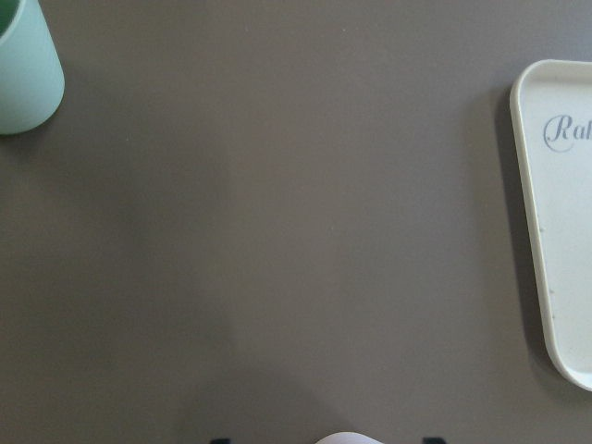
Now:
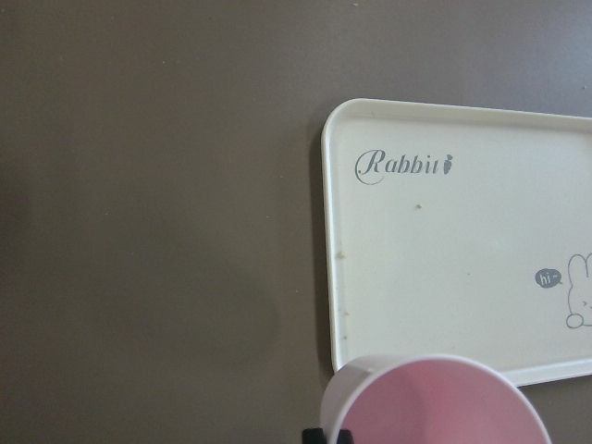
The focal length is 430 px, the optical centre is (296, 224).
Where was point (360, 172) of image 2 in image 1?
[549, 139]
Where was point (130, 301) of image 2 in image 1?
[337, 278]
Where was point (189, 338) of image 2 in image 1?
[397, 318]
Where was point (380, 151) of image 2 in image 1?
[567, 116]
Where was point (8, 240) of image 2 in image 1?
[217, 216]
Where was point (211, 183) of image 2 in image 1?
[403, 154]
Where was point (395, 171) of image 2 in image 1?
[584, 137]
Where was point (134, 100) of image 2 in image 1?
[323, 70]
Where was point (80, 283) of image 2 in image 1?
[287, 260]
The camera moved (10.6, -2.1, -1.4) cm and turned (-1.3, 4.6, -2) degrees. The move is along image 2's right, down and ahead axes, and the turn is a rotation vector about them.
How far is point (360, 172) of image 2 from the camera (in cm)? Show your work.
Match in image 1: (549, 139)
Lens distortion: small
With the camera's turn undone = (549, 139) rotated by (1.3, -4.6, 2) degrees = (508, 141)
Disparity in x = 508 - 360 = 148 px
Pixels from centre = 508 - 296 = 212 px
Depth = (focal length * move right - pixels from centre * move ahead) / disparity = (430 * 10.6 - 212 * (-1.4)) / 148 = (4558 - (-296.8)) / 148 = 4854.8 / 148 = 32.8 cm
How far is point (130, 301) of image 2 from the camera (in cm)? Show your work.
Match in image 1: (337, 278)
Lens distortion: small
With the camera's turn undone = (337, 278) rotated by (1.3, -4.6, 2) degrees = (301, 269)
Disparity in x = 301 - 130 = 171 px
Pixels from centre = 301 - 296 = 5 px
Depth = (focal length * move right - pixels from centre * move ahead) / disparity = (430 * 10.6 - 5 * (-1.4)) / 171 = (4558 - (-7)) / 171 = 4565 / 171 = 26.7 cm
